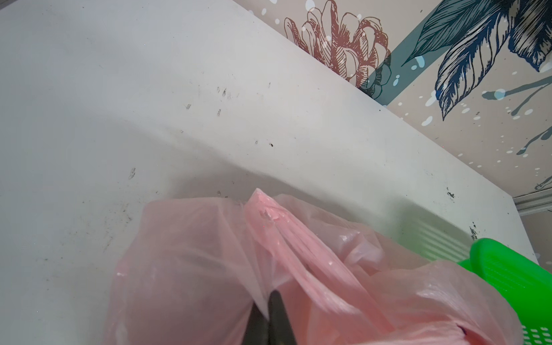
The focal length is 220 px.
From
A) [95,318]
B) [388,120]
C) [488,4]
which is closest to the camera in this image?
[95,318]

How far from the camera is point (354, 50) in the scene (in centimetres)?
48.5

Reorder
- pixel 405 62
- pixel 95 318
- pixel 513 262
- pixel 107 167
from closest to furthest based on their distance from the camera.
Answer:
pixel 95 318 → pixel 107 167 → pixel 513 262 → pixel 405 62

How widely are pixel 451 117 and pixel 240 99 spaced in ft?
1.753

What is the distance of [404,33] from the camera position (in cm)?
45.1

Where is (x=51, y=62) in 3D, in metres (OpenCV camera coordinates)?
(-0.238, -0.109, 0.228)

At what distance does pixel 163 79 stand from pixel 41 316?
0.249 metres

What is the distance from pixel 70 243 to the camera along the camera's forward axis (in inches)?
7.11

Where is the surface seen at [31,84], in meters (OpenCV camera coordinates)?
(-0.241, -0.081, 0.212)

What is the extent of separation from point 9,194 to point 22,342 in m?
0.106

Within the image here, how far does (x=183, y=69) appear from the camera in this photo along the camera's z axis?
30.8cm

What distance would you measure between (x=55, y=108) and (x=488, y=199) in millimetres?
894

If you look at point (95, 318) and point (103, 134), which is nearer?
point (95, 318)

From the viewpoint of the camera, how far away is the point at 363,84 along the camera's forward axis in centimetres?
53.9

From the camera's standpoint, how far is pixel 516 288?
0.389 m

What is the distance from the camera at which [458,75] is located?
496 mm

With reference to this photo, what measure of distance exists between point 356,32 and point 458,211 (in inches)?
16.90

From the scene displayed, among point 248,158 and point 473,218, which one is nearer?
point 248,158

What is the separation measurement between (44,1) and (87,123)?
160mm

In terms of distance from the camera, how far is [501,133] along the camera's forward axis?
58.1cm

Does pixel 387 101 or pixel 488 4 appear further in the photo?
pixel 387 101

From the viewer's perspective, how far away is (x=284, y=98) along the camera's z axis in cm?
39.0

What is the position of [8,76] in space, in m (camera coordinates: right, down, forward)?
(-0.257, -0.086, 0.205)
